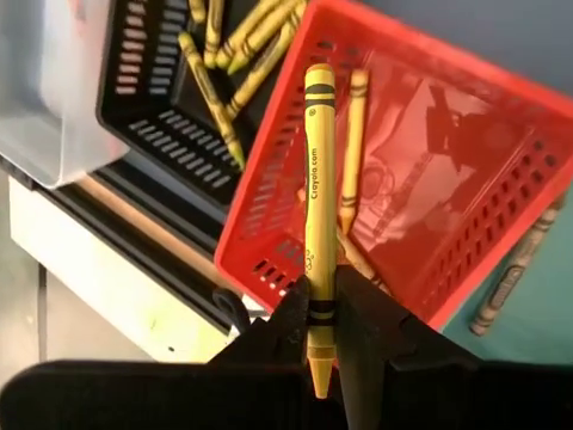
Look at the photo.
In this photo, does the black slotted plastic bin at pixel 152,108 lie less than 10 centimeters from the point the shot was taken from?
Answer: No.
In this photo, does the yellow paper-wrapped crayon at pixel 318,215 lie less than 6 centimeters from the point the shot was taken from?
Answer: No.
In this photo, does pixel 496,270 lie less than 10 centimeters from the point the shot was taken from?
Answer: No.
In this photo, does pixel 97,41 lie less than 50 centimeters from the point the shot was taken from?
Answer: Yes.
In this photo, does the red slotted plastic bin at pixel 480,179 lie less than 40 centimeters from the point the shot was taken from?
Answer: Yes.
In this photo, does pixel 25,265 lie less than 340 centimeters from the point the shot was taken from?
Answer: Yes.
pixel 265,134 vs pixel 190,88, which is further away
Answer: Ranking pixel 265,134 and pixel 190,88 by depth, the farther comes out as pixel 190,88.
